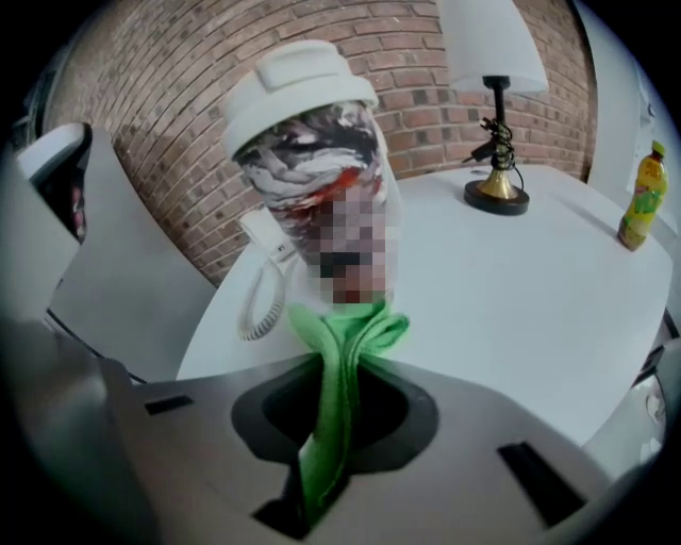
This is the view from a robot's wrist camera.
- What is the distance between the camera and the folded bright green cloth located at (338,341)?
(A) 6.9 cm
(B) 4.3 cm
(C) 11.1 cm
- (C)
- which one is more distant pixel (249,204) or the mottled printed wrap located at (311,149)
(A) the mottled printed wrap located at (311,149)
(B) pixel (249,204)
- (B)
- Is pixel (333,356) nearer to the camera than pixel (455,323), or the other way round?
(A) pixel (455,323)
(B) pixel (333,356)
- (B)
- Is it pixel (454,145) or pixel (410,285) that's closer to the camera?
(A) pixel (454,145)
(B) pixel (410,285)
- (B)
